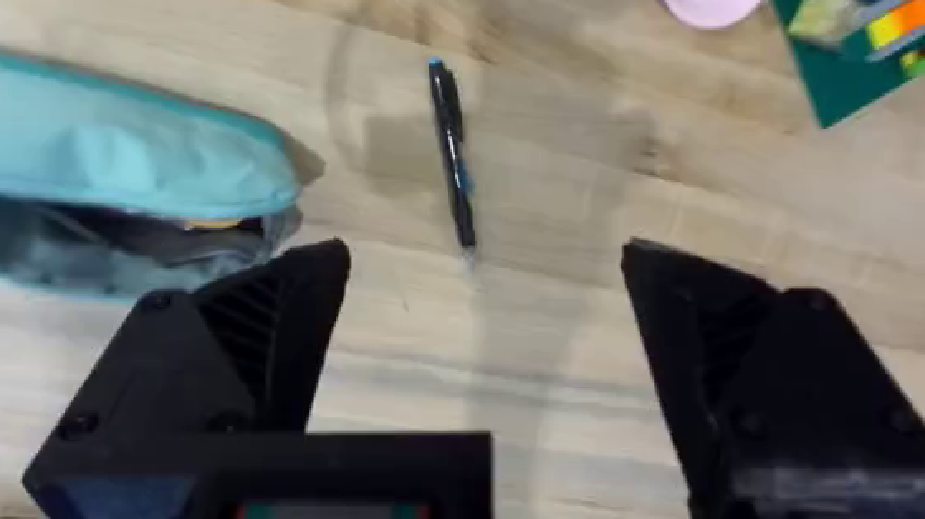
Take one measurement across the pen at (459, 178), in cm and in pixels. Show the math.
Real size: about 13.2 cm
Opposite edges: (438, 59), (472, 252)
Apparent size = sqrt((472 - 438)^2 + (252 - 59)^2) = 196 px
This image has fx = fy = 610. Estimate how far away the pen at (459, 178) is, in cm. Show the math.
Distance from the camera = focal length * real size / apparent size = 610 * 13.2 / 196 = 41.1 cm
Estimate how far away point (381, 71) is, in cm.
38.8
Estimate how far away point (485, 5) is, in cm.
38.5
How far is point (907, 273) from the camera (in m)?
0.485
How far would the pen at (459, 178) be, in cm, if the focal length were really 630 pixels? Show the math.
Distance from the camera = focal length * real size / apparent size = 630 * 13.2 / 196 = 42.4 cm
